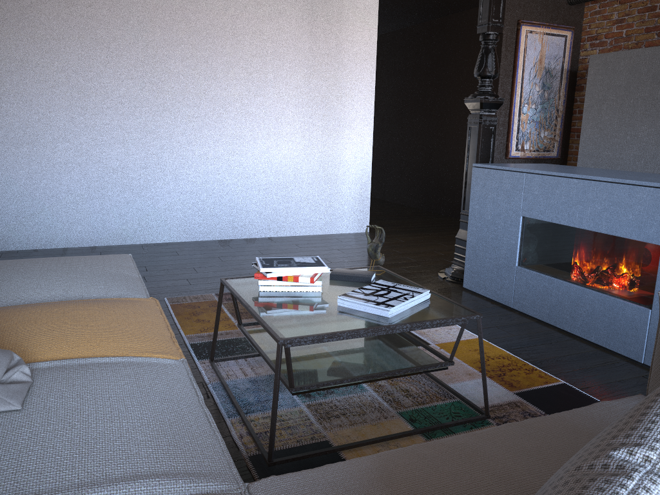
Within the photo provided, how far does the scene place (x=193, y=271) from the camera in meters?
4.14

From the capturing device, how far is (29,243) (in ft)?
15.3

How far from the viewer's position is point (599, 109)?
550 cm

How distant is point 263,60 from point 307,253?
1799mm

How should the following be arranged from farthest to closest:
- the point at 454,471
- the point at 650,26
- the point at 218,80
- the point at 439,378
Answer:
the point at 650,26 → the point at 218,80 → the point at 439,378 → the point at 454,471

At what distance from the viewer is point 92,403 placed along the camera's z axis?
1.28 meters

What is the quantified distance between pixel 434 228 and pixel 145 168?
3061 mm

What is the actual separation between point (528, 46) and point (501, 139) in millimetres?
1013

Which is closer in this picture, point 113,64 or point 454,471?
point 454,471

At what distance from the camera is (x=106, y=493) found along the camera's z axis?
3.28ft

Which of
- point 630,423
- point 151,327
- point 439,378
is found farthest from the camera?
point 439,378

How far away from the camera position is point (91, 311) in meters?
1.93

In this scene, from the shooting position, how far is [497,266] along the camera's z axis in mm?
3518

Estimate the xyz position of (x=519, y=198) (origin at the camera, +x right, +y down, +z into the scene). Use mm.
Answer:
(1096, -303, 3312)

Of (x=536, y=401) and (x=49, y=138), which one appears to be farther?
(x=49, y=138)

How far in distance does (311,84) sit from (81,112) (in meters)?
2.02

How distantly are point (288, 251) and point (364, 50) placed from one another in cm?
214

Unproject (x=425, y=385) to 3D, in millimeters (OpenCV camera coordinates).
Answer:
(392, 555, 2357)

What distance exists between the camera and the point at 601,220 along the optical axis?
110 inches

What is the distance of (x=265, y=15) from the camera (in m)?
5.05

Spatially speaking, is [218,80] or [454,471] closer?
[454,471]

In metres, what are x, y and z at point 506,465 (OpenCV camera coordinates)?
(0.35, 0.42, 1.13)

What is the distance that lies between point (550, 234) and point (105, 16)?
148 inches
